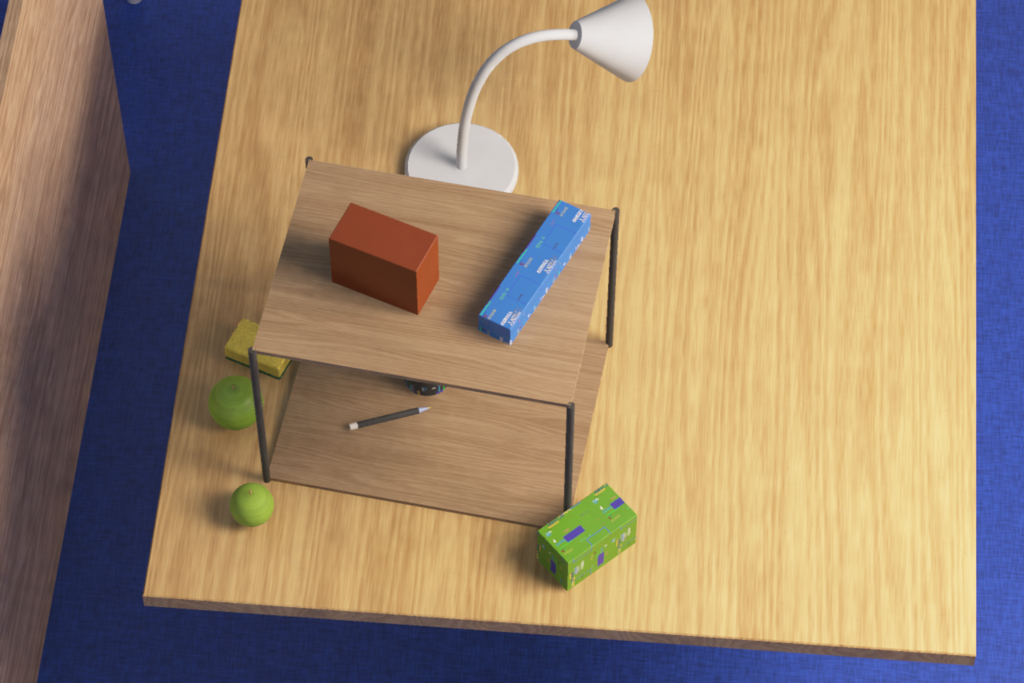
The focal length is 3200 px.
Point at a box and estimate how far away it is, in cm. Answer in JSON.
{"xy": [534, 272], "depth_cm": 414.0}
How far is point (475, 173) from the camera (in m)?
4.652
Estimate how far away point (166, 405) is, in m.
5.243
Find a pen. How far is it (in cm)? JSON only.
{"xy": [386, 417], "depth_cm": 442.0}
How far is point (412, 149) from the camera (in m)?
4.676
